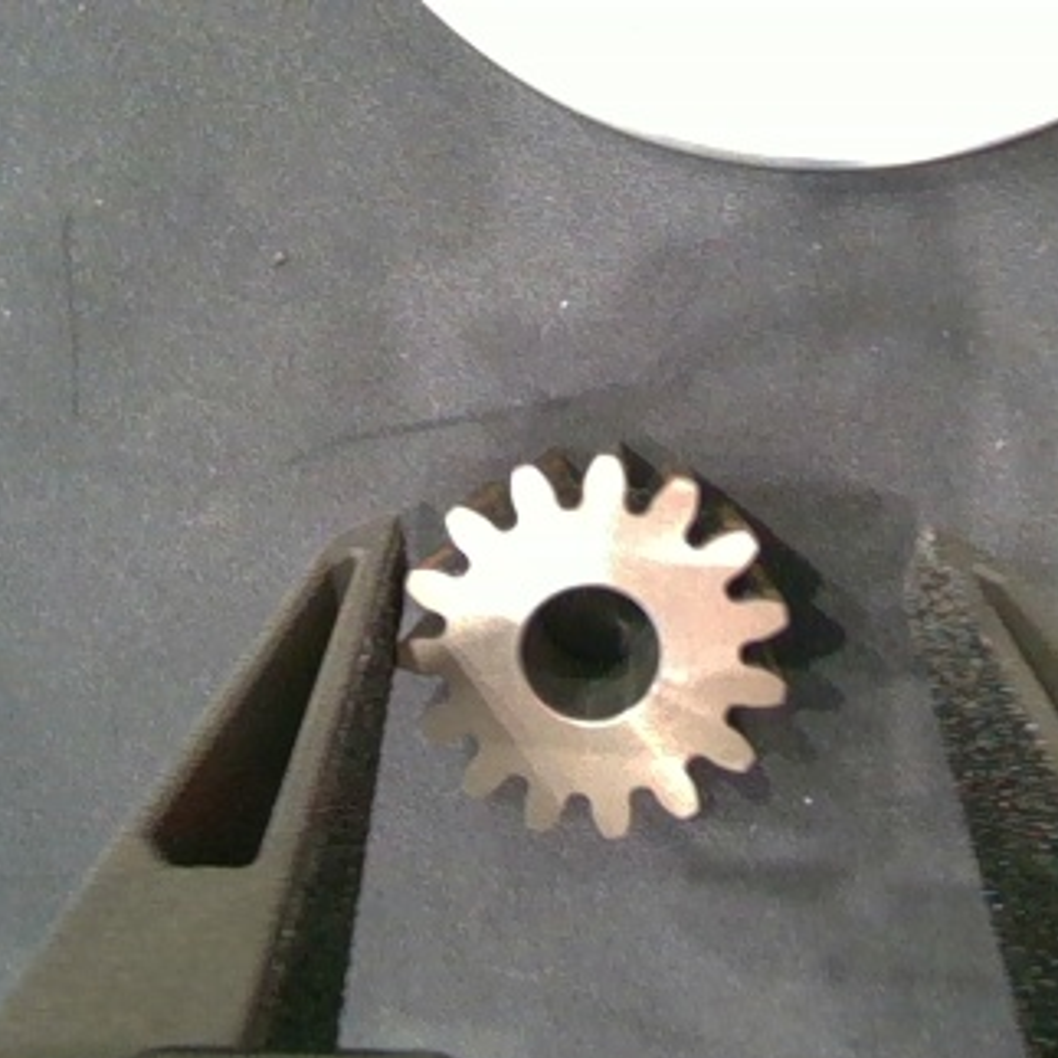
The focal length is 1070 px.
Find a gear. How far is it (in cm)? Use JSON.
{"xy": [538, 656], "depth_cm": 11.7}
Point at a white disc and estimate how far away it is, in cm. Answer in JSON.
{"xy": [791, 83], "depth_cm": 12.3}
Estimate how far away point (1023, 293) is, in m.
0.130
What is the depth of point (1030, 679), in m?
0.095
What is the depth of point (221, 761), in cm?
8.8
